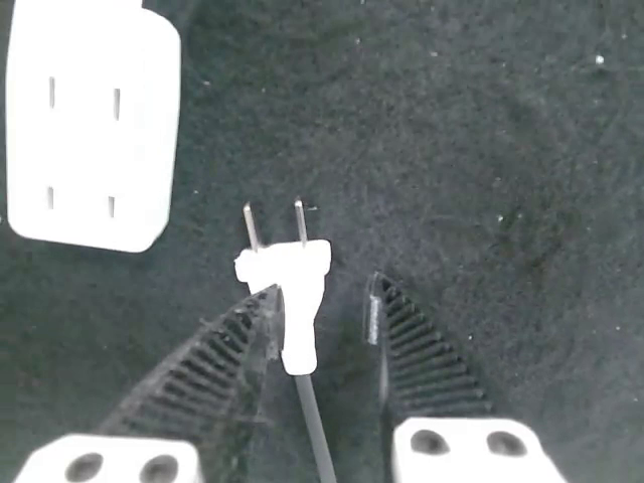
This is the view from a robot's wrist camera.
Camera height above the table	5 in
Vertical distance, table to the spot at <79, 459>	2 in
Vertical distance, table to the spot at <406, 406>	2 in
